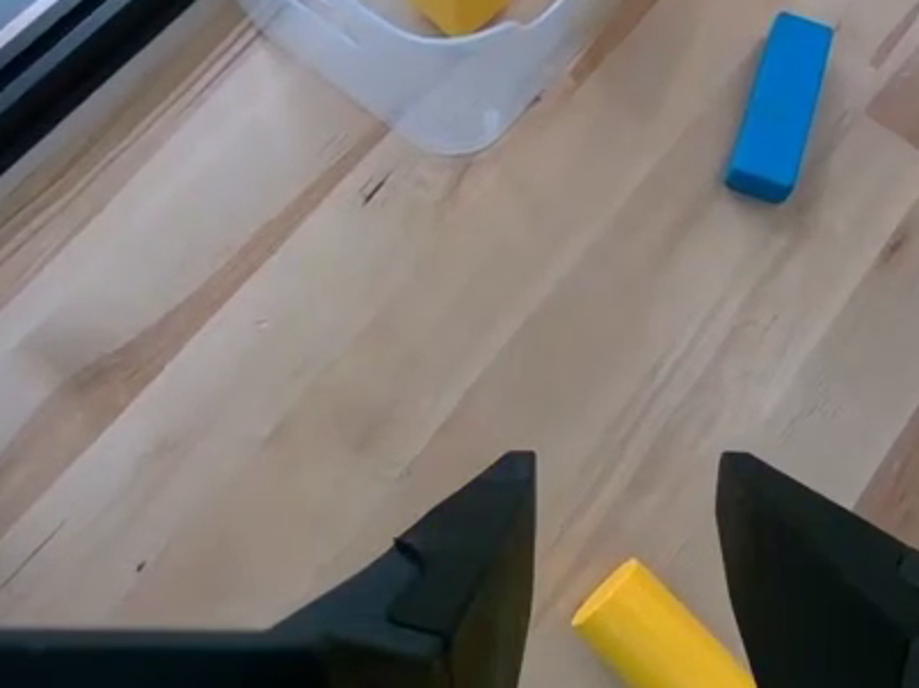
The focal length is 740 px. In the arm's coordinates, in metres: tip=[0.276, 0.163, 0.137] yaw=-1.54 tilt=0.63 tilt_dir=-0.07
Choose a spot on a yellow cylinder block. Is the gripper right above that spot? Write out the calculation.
Yellow cylinder block: pixel (673, 664)
Going straight down, the gripper lands at: (571, 535)
Error right in the picture ≈ 0.029 m
Error up in the picture ≈ -0.039 m
Picture right, in the arm's axes = (cos(yaw), sin(yaw)) = (cos(-1.54), sin(-1.54)) = (0.031, -1.000)
Picture up, in the arm's axes = (-sin(yaw), cos(yaw)) = (1.000, 0.031)
Move = error right * picture right + error up * picture up = 0.029 * (0.031, -1.000) + (-0.039) * (1.000, 0.031) = (-0.038, -0.030) m
New position = tip + move = (0.276, 0.163) + (-0.038, -0.030) = (0.238, 0.133) m
Distance to move = sqrt((-0.038)^2 + (-0.030)^2) = 0.048 m
Lined up (within 0.02 m)? 0.048 >= 0.02, so no
